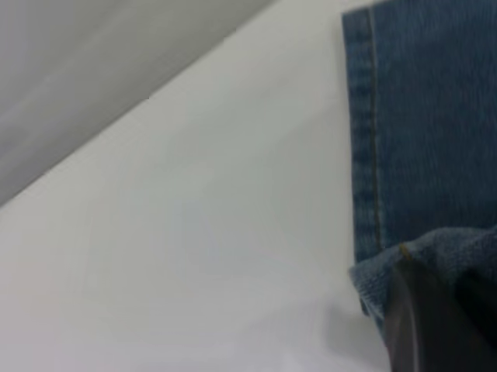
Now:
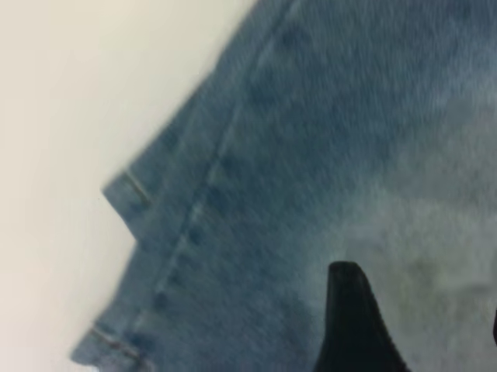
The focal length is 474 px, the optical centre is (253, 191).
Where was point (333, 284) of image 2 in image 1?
on the gripper
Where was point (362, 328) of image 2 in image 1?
on the gripper
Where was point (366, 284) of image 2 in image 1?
on the gripper
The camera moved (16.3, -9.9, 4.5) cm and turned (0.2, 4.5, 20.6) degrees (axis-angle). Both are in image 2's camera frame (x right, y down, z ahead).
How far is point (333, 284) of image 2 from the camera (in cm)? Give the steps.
Match in image 1: it moves with the camera, so can't triangulate
Depth by eye ≈ 11.3 cm
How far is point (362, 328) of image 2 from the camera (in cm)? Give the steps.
Match in image 1: it moves with the camera, so can't triangulate
Depth by eye ≈ 9.2 cm
